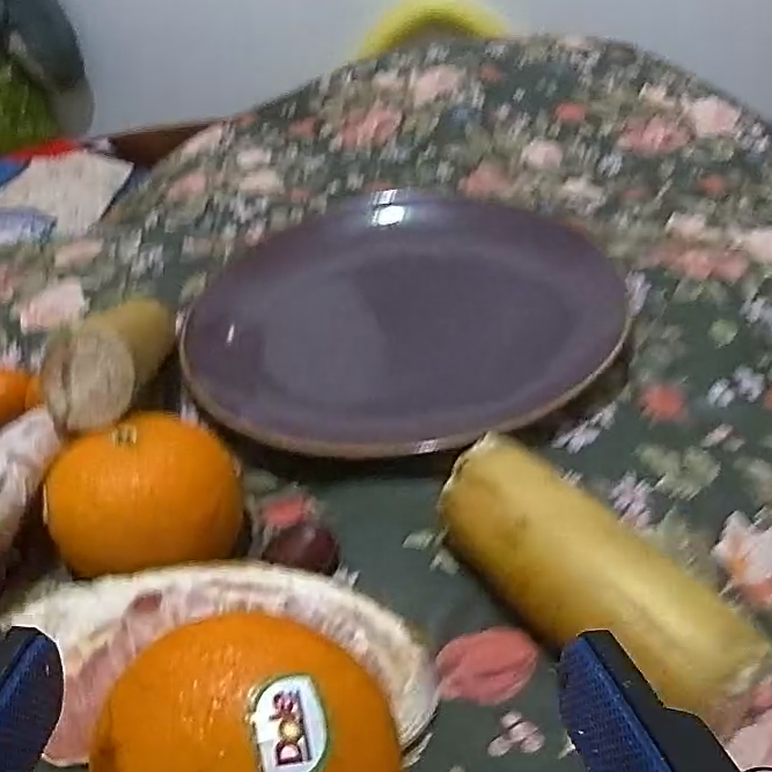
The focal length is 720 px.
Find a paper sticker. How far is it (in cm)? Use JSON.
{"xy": [284, 714], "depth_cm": 12.3}
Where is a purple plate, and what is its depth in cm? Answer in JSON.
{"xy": [406, 323], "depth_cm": 31.1}
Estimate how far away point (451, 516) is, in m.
0.204
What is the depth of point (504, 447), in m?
0.207
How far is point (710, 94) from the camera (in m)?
0.540
